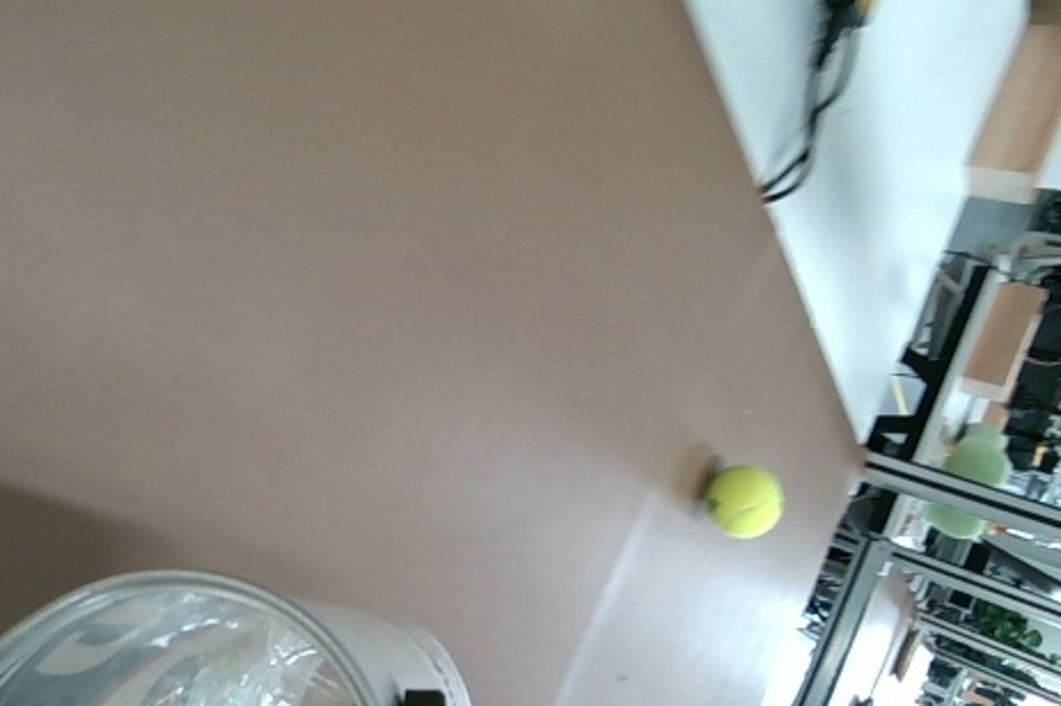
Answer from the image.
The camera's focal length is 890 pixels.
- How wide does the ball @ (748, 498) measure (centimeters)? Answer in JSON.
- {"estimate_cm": 6.6}
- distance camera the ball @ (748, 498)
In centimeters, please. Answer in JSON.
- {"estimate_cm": 77.8}
